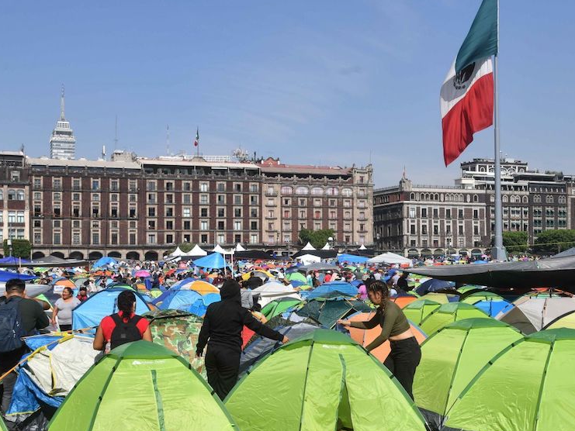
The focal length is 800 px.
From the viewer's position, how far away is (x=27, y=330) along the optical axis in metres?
10.4

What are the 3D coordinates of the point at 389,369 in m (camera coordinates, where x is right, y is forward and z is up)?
(1.13, 8.71, -1.70)

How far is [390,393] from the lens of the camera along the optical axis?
26.4ft

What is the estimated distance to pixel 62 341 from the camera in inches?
404

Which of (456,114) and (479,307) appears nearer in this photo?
(479,307)

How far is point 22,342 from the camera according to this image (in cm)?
1000

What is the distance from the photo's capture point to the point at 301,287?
2589cm

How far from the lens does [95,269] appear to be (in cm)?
4612

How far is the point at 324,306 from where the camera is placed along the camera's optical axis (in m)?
16.6

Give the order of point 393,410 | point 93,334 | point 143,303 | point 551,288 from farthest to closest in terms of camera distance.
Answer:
point 143,303 → point 551,288 → point 93,334 → point 393,410

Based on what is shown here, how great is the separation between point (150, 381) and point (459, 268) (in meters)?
8.35

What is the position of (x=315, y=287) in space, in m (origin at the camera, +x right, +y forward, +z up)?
(0.83, 23.63, -2.16)

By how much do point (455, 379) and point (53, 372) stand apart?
4865 millimetres

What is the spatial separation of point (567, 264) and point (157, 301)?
12.9 m

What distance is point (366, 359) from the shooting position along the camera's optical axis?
822 centimetres

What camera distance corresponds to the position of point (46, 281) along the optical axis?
103 feet

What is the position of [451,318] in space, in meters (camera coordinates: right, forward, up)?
(2.91, 13.98, -1.84)

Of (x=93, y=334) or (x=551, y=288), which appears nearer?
(x=93, y=334)

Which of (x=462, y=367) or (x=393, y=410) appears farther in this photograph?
(x=462, y=367)

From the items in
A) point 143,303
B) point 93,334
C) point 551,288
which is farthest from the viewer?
point 143,303

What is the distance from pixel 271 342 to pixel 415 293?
10.6m

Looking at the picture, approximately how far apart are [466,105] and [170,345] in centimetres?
1118

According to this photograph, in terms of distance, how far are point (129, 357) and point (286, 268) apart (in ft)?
125
